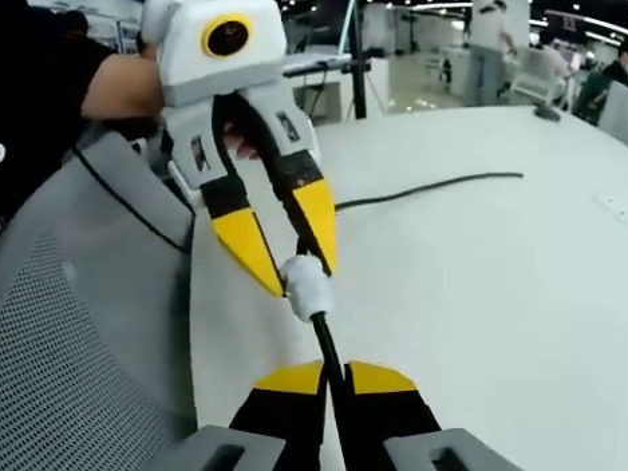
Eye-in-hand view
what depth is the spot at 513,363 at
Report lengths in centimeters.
15.9 centimeters.
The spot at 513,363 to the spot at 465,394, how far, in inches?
1.9 inches.
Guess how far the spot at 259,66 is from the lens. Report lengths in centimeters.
14.8 centimeters.
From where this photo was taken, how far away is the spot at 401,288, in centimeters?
23.6 centimeters.
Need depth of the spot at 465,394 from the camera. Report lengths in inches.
6.0 inches.
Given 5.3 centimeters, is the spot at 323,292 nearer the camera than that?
No.
